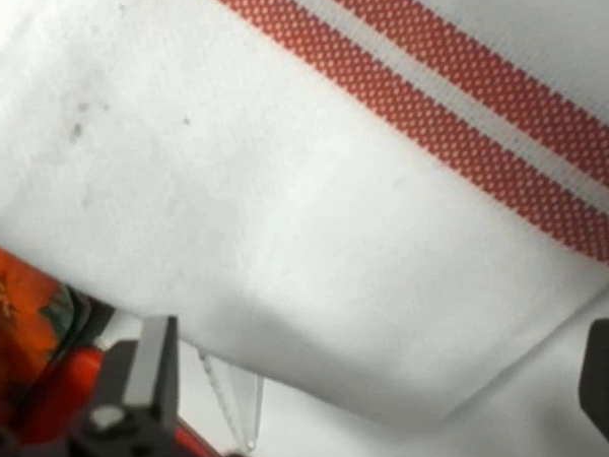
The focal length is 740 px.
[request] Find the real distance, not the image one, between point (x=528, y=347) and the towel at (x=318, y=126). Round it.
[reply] Around 0.07 metres
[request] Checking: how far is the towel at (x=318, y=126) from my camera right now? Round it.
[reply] Around 0.16 metres
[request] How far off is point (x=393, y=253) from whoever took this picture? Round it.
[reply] Around 0.17 metres
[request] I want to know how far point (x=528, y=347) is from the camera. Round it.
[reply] Around 0.18 metres
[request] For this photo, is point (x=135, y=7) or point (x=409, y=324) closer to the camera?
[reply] Point (x=135, y=7)
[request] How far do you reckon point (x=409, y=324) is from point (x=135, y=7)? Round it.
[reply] Around 0.10 metres
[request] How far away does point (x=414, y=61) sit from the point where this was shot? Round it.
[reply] Around 0.16 metres
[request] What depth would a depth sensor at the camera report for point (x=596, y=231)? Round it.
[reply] Around 0.16 metres
